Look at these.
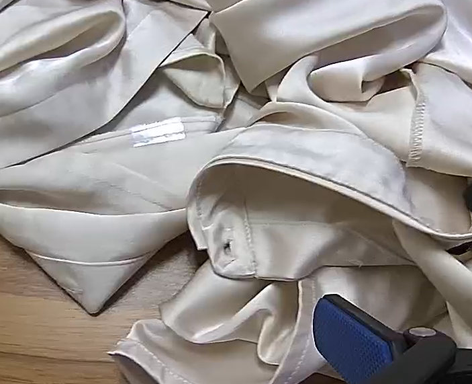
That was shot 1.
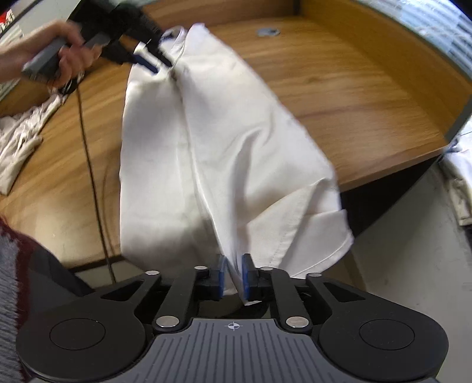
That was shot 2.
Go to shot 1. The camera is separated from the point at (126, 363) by 9.7 inches.
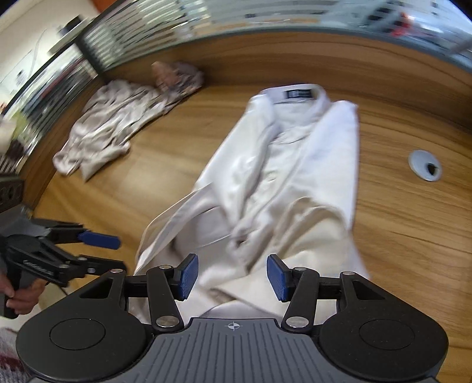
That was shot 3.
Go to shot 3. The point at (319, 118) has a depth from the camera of 12.9 inches.
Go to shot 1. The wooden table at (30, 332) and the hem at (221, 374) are 4.2 inches apart.
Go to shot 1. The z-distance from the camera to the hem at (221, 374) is 9.8 inches.
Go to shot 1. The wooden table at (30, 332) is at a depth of 9.9 inches.
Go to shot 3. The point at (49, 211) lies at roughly 20.5 inches from the camera.
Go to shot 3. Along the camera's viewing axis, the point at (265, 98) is 13.7 inches out.
